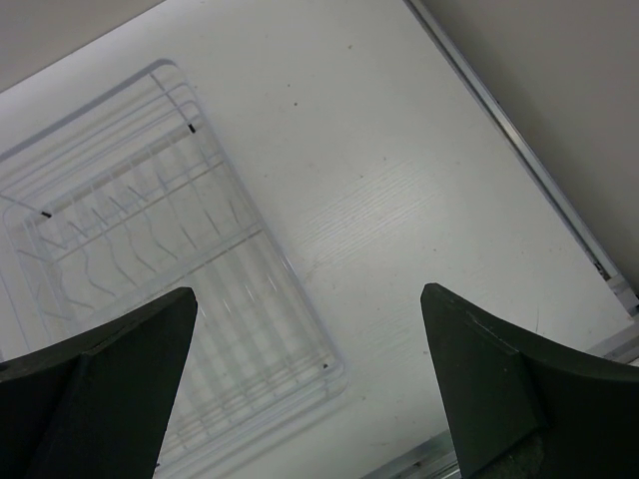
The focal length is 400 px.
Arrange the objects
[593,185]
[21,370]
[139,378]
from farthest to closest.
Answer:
1. [593,185]
2. [139,378]
3. [21,370]

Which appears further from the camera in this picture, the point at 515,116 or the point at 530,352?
the point at 515,116

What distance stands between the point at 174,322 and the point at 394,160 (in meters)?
0.418

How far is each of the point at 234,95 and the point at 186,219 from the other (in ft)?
0.595

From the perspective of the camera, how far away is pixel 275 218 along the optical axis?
0.500 metres

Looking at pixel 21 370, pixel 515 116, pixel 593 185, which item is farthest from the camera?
pixel 515 116

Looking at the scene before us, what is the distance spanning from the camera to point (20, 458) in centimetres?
6.5

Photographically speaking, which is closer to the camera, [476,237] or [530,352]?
[530,352]

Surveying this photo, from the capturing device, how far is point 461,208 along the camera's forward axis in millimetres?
480

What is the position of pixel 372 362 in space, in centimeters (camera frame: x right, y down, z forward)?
(6.0, 14.0, 45.8)

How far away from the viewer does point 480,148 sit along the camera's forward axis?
1.612 ft

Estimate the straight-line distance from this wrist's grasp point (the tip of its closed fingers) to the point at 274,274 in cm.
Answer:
34.4

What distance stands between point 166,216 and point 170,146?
97 millimetres

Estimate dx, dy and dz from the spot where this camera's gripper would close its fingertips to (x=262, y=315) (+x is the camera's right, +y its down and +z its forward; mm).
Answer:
(-67, 70, 331)

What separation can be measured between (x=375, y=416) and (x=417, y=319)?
120mm

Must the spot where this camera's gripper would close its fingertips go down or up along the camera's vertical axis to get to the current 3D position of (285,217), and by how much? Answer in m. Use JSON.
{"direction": "up", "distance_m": 0.051}

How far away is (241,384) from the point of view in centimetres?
46.7

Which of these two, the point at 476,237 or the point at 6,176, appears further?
the point at 6,176

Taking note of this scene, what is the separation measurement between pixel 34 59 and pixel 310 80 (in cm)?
39.9

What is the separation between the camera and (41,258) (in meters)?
0.521

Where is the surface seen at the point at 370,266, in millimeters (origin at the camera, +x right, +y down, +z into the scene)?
(60, 30, 478)

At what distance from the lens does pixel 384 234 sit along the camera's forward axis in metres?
0.484

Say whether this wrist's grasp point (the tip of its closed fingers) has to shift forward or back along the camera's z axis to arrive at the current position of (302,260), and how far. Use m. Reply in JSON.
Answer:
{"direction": "forward", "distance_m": 0.339}

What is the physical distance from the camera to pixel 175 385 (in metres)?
0.128

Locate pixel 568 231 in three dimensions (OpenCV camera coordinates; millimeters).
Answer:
(294, -14, 466)

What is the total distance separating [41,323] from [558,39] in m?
0.689

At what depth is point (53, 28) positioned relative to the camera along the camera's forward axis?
1.760 ft
